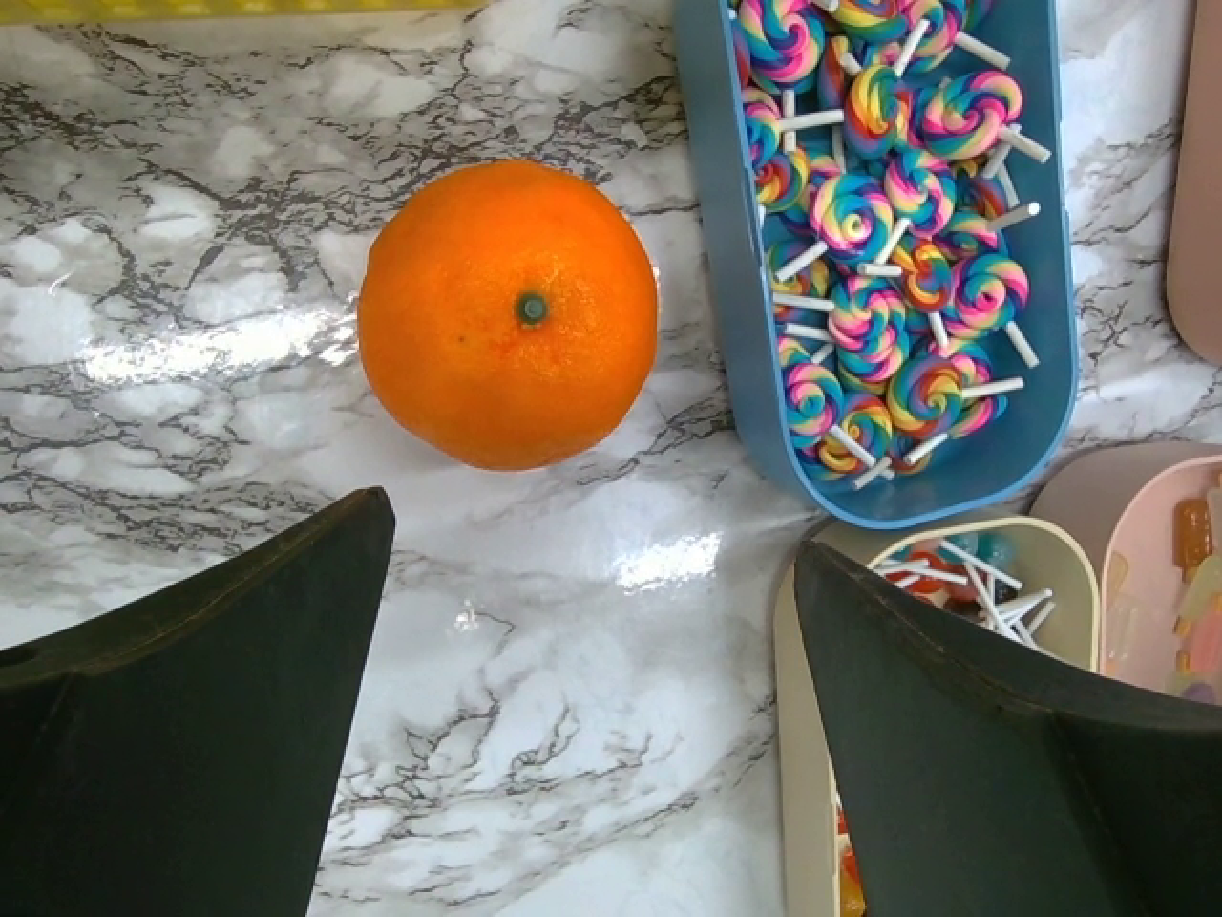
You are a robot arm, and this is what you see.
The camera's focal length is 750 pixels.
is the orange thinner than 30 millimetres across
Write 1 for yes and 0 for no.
0

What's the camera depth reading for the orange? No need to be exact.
~159 millimetres

